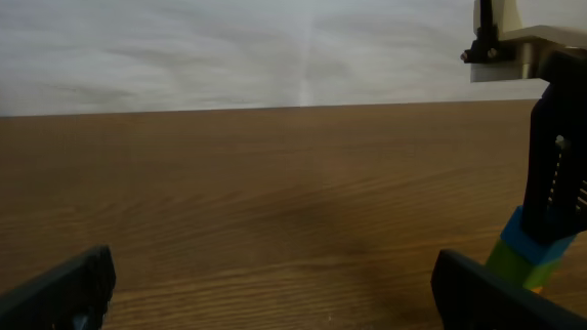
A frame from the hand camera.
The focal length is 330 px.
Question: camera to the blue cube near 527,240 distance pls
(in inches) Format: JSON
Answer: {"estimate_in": 8.4}

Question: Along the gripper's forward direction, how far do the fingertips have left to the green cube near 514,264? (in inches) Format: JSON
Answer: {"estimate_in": 4.1}

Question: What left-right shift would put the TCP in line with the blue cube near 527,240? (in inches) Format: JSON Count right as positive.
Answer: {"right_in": 6.3}

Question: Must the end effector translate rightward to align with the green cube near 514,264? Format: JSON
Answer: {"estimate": true}

